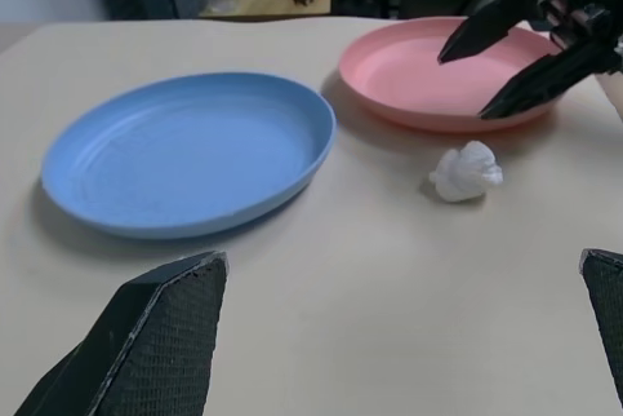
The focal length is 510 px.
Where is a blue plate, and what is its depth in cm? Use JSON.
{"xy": [190, 156], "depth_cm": 35.5}
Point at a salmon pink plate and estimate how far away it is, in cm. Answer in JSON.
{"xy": [390, 67], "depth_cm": 45.3}
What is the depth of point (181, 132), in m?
0.380
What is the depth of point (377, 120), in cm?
39.3
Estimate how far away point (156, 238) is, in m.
0.282
